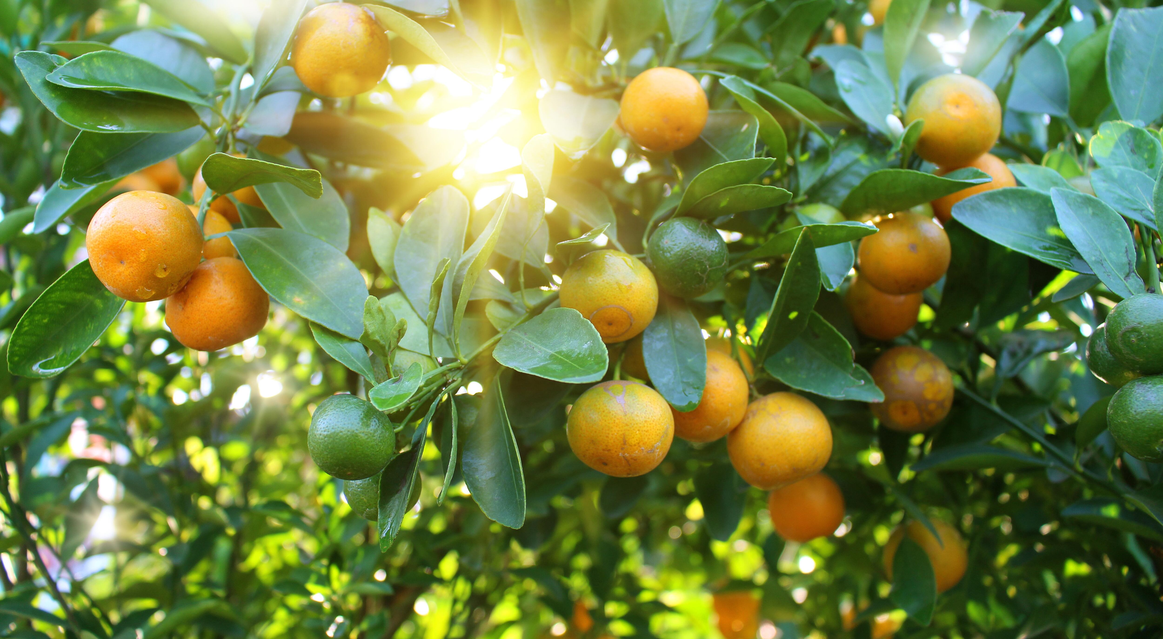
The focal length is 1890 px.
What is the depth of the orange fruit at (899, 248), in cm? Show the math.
Edge pixels: (858, 253), (950, 253)
Actual size ~ 3.5 cm
Apparent size = 950 - 858 = 92 px
Distance = focal length * actual size / apparent size = 1890 * 3.5 / 92 = 71.9 cm
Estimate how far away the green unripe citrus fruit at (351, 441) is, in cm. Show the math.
Edge pixels: (308, 437), (395, 437)
Actual size ~ 3.0 cm
Apparent size = 395 - 308 = 87 px
Distance = focal length * actual size / apparent size = 1890 * 3.0 / 87 = 65.2 cm
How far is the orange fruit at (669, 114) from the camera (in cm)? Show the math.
Edge pixels: (620, 109), (708, 109)
Actual size ~ 3.3 cm
Apparent size = 708 - 620 = 88 px
Distance = focal length * actual size / apparent size = 1890 * 3.3 / 88 = 70.9 cm
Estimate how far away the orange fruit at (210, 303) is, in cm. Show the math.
Edge pixels: (165, 304), (269, 303)
Actual size ~ 3.8 cm
Apparent size = sqrt((269 - 165)**2 + (304 - 303)**2) = 104 px
Distance = focal length * actual size / apparent size = 1890 * 3.8 / 104 = 69.1 cm
